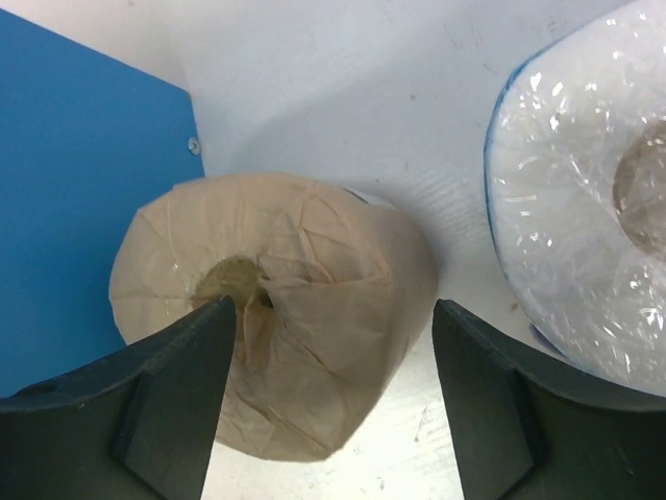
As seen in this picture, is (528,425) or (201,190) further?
(201,190)

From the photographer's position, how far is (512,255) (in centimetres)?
12.7

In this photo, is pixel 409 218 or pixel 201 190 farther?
pixel 409 218

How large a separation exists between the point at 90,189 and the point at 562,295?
0.603ft

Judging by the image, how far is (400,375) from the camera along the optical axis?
0.250 meters

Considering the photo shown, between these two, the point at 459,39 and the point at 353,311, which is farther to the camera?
the point at 459,39

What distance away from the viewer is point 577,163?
0.390 feet

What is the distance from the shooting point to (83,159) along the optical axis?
0.192 meters

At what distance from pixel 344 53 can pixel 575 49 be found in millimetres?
152

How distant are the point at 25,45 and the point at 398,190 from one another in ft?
0.574

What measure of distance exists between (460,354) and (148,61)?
0.270 m

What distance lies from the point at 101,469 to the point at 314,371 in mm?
79

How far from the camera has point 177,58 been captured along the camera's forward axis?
280 mm

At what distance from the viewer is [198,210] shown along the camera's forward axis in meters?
0.155

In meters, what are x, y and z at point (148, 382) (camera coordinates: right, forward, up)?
(-0.033, 0.081, -0.024)

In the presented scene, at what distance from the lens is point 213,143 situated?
0.276 meters

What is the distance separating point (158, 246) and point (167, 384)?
0.267 feet

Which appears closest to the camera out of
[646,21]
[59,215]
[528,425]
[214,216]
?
[528,425]

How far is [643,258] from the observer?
0.115m

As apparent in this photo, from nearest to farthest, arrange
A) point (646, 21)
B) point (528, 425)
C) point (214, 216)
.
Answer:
point (528, 425) → point (646, 21) → point (214, 216)

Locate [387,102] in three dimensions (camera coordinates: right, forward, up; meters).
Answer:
(0.029, 0.243, 0.079)

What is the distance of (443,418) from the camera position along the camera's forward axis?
9.60 inches

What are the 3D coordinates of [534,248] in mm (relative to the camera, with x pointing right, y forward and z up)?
(56, 125, 0)
